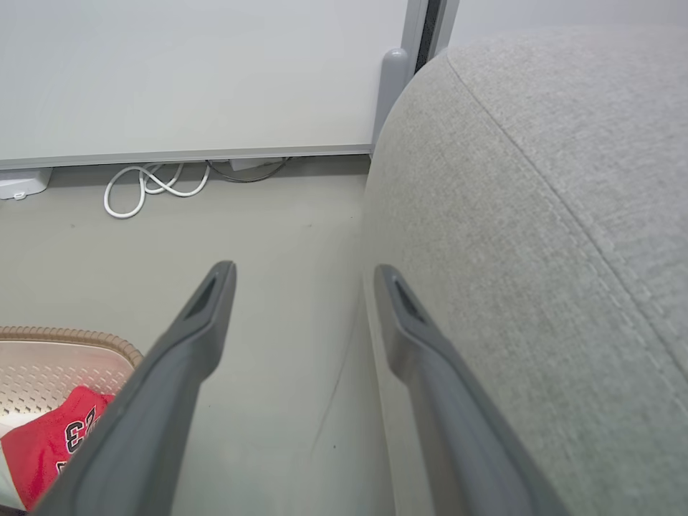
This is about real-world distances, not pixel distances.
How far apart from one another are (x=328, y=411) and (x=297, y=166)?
0.499 metres

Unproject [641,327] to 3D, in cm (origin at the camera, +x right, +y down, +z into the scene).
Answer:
(8.7, 2.0, 10.8)

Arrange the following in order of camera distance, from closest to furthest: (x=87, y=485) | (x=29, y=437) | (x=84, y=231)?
(x=87, y=485) < (x=29, y=437) < (x=84, y=231)

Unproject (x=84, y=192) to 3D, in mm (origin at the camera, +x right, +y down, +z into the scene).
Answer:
(-512, -130, 637)

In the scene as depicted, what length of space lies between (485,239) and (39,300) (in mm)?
608

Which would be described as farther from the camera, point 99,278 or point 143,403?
point 99,278

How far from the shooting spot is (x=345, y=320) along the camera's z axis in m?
0.495

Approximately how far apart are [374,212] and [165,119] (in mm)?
455

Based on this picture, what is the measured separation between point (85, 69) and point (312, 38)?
13.80 inches

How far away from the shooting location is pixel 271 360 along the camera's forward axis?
446 millimetres

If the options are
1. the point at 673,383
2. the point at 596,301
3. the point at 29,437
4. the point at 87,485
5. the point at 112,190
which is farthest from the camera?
the point at 112,190

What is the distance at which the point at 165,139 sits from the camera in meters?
0.590

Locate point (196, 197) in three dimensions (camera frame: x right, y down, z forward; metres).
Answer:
(-0.284, -0.116, 0.647)

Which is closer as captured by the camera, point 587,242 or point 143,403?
point 143,403

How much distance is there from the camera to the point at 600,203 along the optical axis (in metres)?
0.137

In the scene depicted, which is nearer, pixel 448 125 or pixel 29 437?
pixel 448 125

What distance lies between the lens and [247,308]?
496 millimetres

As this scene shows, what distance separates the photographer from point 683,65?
18.9 cm

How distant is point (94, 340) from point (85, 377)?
0.071 metres

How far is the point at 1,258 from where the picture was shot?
515 millimetres

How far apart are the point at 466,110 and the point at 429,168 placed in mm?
39

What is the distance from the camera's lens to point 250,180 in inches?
27.06

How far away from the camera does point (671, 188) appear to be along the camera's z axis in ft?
0.426
